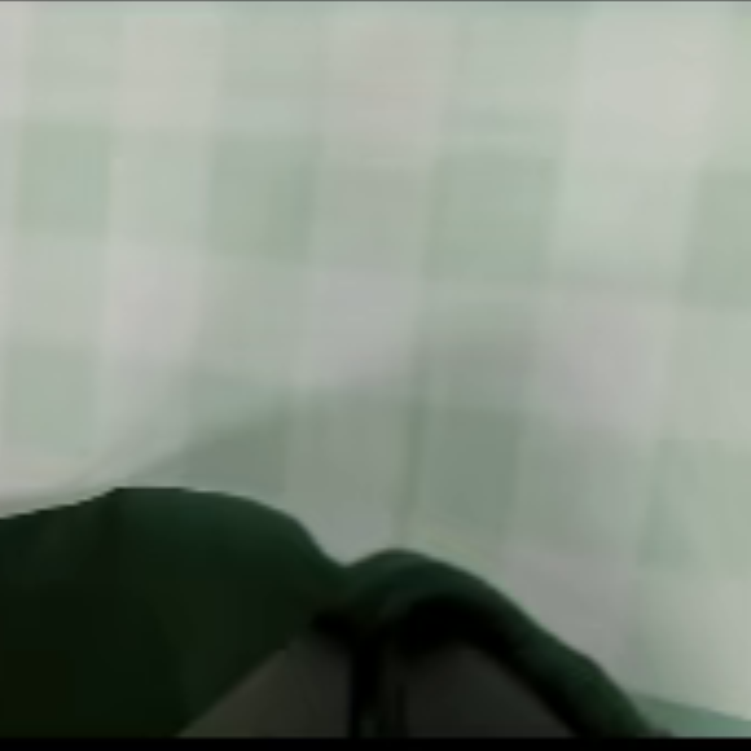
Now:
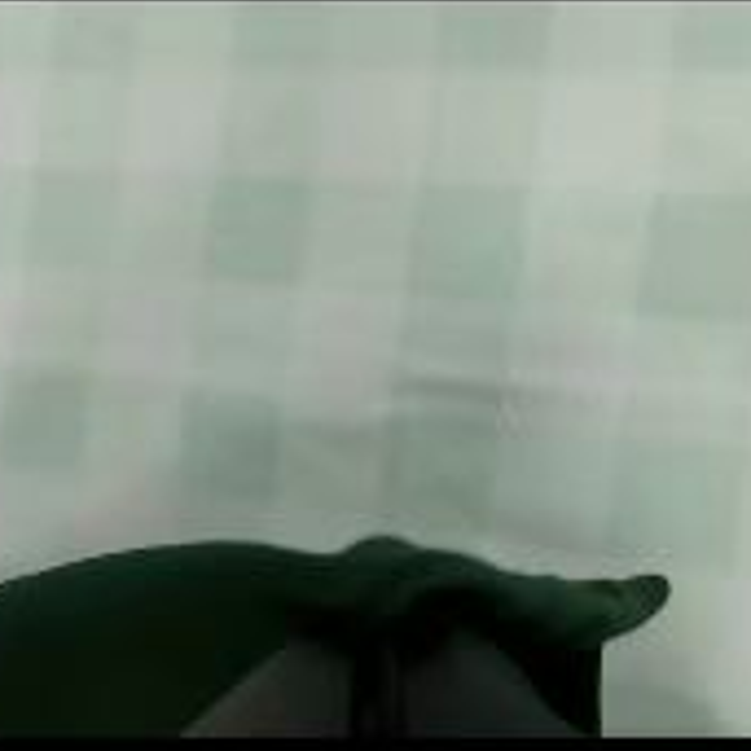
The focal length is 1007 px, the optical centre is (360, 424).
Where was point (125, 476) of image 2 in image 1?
[153, 240]
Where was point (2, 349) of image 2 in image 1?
[16, 106]
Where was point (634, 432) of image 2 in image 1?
[718, 164]
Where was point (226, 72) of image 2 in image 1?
out of view
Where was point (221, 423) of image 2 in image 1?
[255, 177]
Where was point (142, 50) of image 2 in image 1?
out of view
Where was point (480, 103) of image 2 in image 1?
out of view
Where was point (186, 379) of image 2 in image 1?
[216, 130]
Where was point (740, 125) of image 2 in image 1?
out of view
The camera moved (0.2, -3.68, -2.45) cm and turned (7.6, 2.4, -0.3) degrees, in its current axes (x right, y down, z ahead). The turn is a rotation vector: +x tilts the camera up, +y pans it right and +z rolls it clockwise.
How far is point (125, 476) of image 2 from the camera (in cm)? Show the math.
Same point in image 1: (153, 240)
Lens distortion: small
With the camera's turn undone = (153, 240) rotated by (-7.6, -2.4, 0.3) degrees = (113, 373)
Disparity in y = 373 - 476 = -103 px
Pixels from centre = 373 - 424 = -51 px
Depth = (focal length * move down - pixels from centre * move ahead) / disparity = (1007 * (-3.68) - (-51) * (-2.45)) / (-103) = (-3705.76 - 124.95) / (-103) = -3830.71 / (-103) = 37.2 cm
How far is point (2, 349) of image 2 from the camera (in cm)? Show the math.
Same point in image 1: (16, 106)
Lens distortion: small
With the camera's turn undone = (16, 106) rotated by (-7.6, -2.4, 0.3) degrees = (-19, 242)
Disparity in y = 242 - 349 = -107 px
Pixels from centre = 242 - 424 = -182 px
Depth = (focal length * move down - pixels from centre * move ahead) / disparity = (1007 * (-3.68) - (-182) * (-2.45)) / (-107) = (-3705.76 - 445.9) / (-107) = -4151.66 / (-107) = 38.8 cm
